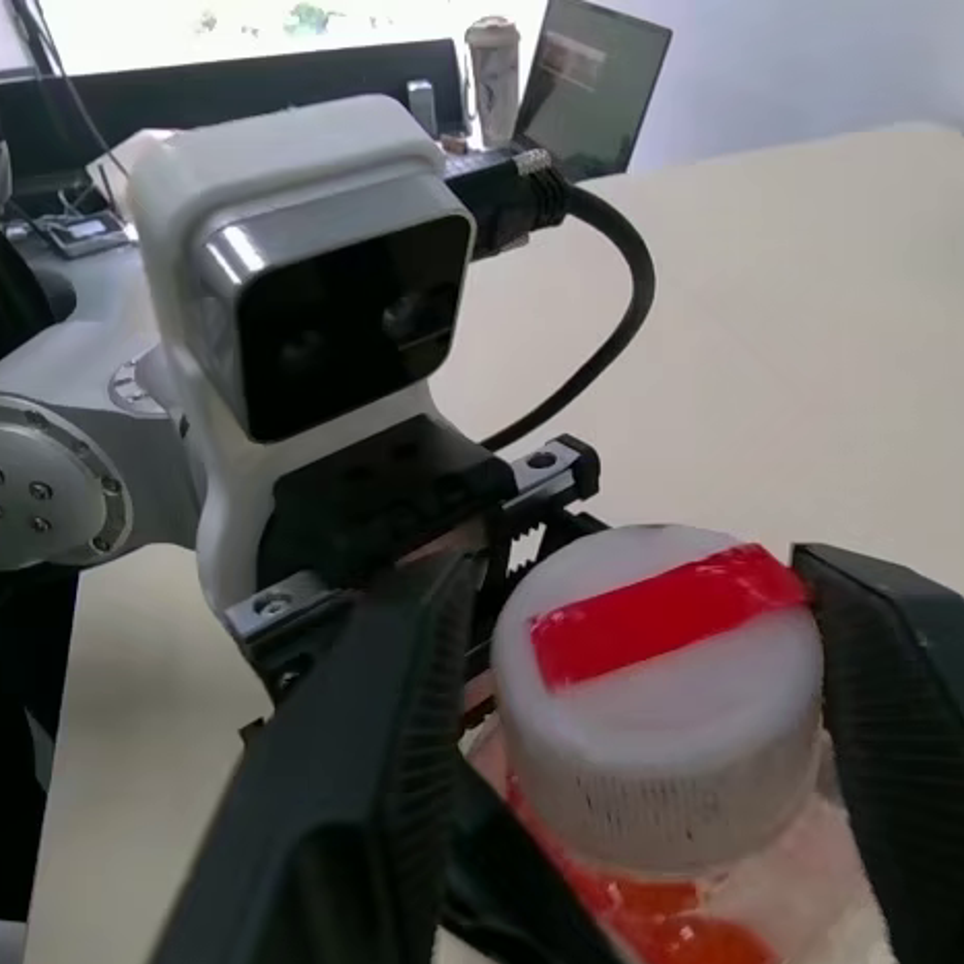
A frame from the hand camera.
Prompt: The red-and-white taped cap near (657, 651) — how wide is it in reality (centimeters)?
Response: ~3.6 cm

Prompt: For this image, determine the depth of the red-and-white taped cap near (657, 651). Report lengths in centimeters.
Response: ~9.4 cm

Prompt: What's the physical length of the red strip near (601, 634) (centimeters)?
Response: ~3.2 cm

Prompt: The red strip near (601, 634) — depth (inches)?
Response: ~3.8 in

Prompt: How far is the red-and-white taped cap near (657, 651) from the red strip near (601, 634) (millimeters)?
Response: ~7 mm

